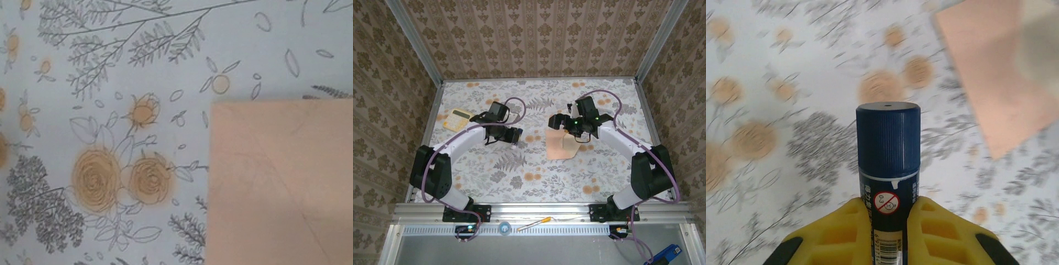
The spot at column 297, row 204 lies at roughly 19.8 cm from the camera.
From where the picture was taken, the envelope located at column 270, row 244 is about 20.3 cm away.
As the crow flies, the envelope located at column 270, row 244 to the spot at column 348, row 185 is 4.3 cm.
From the lens, the spot at column 91, row 221 is about 26.3 cm away.
